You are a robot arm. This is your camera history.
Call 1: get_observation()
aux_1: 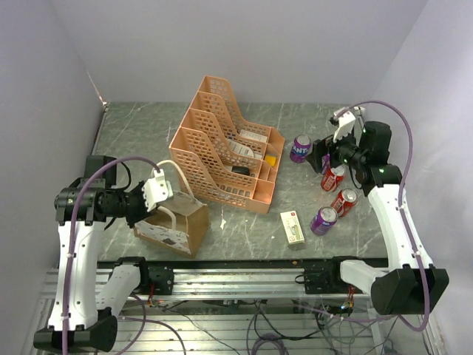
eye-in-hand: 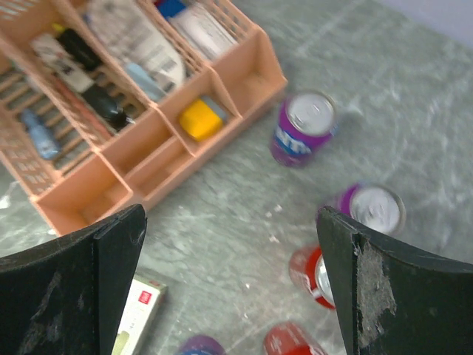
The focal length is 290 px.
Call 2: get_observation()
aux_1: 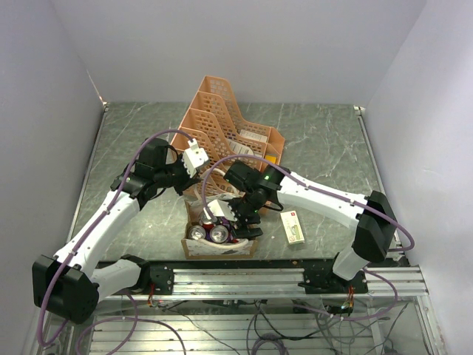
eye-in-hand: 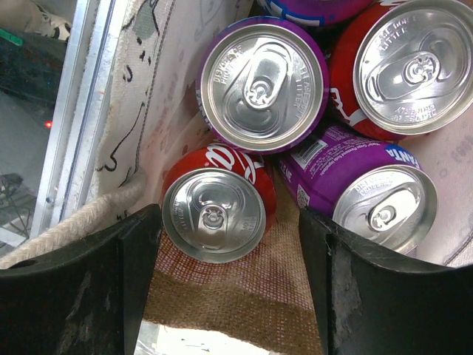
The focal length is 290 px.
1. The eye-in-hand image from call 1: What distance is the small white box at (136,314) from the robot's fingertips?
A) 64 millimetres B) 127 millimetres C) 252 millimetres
C
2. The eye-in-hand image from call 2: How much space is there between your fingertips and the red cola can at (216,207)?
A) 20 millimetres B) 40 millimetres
A
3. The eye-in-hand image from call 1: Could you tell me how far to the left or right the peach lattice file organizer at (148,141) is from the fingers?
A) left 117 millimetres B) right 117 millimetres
A
